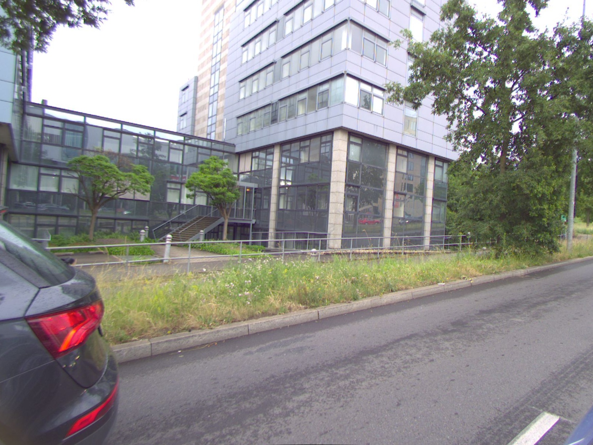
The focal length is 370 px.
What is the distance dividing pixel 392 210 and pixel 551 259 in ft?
48.4

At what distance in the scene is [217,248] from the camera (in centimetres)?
2296

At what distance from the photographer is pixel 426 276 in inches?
327

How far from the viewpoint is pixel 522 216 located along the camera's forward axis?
13.9 m

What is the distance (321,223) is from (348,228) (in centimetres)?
188

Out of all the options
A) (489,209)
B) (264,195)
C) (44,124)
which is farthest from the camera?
(264,195)

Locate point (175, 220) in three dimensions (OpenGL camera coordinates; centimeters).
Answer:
(-1050, 18, -3256)

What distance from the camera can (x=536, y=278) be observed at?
9553 mm

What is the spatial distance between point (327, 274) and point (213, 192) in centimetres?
1994

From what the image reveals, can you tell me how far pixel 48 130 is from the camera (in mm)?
31983

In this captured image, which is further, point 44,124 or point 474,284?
point 44,124

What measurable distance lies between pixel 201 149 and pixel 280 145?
30.6ft

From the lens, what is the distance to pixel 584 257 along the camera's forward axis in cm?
1381

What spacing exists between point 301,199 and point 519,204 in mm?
20446

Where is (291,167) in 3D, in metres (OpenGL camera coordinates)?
(-0.36, 4.07, -28.52)

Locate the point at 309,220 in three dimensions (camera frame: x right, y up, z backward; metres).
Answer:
(0.95, 0.11, -26.31)

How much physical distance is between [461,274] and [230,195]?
19.3 metres

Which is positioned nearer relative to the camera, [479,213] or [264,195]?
[479,213]

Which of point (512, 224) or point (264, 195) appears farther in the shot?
point (264, 195)

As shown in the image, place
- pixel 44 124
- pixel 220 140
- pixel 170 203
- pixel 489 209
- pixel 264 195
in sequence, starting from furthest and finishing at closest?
pixel 264 195, pixel 220 140, pixel 170 203, pixel 44 124, pixel 489 209

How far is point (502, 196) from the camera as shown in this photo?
43.2 ft

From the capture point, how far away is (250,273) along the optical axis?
255 inches

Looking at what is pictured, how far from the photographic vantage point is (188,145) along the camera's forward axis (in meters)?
33.9
